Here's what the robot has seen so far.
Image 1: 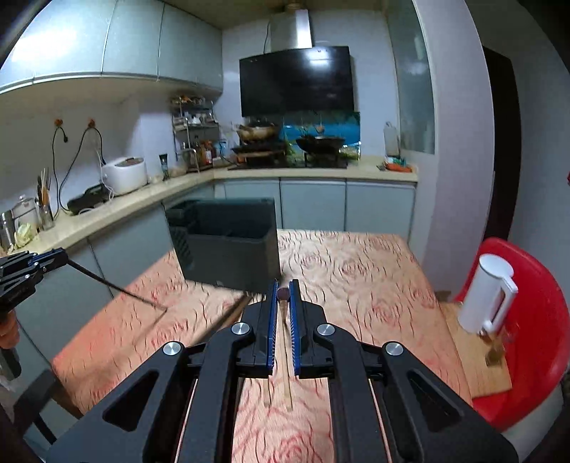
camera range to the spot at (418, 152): 37.0 inches
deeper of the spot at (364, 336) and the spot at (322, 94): the spot at (322, 94)
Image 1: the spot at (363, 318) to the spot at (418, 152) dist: 40.1 inches
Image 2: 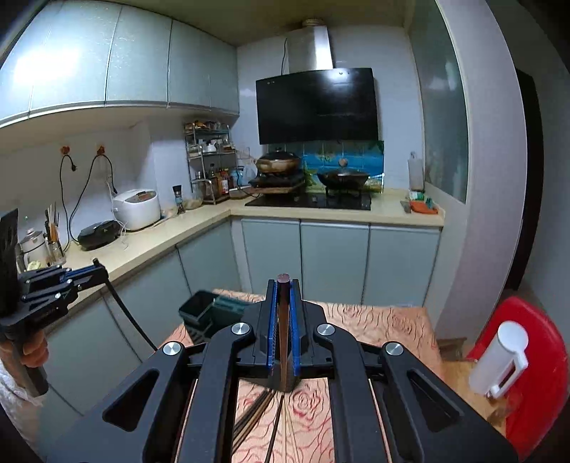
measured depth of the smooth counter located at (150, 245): 31.8 inches
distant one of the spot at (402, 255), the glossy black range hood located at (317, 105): the glossy black range hood located at (317, 105)
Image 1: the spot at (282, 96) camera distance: 54.2 inches
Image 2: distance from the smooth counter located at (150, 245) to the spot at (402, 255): 47.0 inches
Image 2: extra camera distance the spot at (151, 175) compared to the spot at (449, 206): 14.4 inches
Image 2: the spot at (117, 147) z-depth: 42.1 inches
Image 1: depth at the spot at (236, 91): 60.9 inches
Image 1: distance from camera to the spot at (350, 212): 45.5 inches
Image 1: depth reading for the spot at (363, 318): 12.6 inches
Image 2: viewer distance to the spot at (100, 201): 39.9 inches
